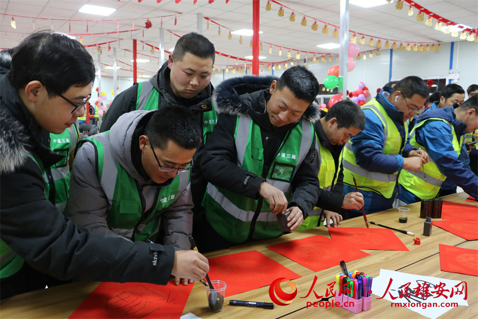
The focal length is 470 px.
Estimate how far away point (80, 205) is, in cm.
141.9
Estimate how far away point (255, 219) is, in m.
1.813
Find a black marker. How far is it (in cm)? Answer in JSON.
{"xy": [252, 304], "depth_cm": 134.5}
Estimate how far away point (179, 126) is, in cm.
140.2
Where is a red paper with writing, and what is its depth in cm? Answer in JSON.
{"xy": [134, 301], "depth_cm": 133.8}
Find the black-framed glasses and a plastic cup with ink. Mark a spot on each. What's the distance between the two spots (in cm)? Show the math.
Black-framed glasses: pixel (75, 104), depth ≈ 123.2 cm
Plastic cup with ink: pixel (216, 295), depth ≈ 131.8 cm
Gap in the image plane ≈ 63.8 cm
Depth gap = 131.8 - 123.2 = 8.6 cm
Total distance = sqrt(gap in the image plane^2 + depth gap^2) = sqrt(63.8^2 + 8.6^2) = 64.4 cm
